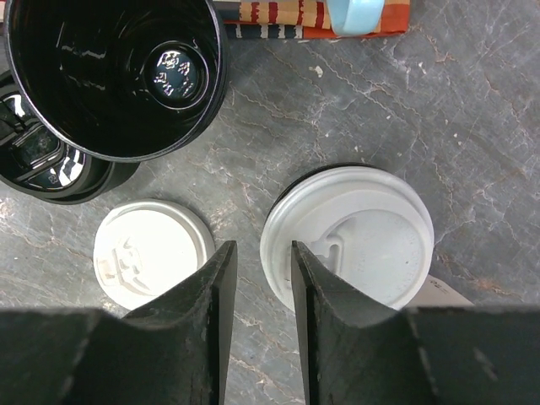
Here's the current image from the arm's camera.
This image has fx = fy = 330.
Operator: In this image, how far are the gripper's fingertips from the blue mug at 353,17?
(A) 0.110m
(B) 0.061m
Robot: (A)
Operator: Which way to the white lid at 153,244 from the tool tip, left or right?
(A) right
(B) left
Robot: (B)
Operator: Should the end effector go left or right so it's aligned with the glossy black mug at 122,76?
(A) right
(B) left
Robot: (B)
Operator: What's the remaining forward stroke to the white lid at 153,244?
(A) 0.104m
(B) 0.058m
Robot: (B)
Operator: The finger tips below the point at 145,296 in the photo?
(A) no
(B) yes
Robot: (A)
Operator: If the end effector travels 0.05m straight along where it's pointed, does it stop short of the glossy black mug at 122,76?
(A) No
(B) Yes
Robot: (B)
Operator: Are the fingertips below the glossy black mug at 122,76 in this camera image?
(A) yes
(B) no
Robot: (A)
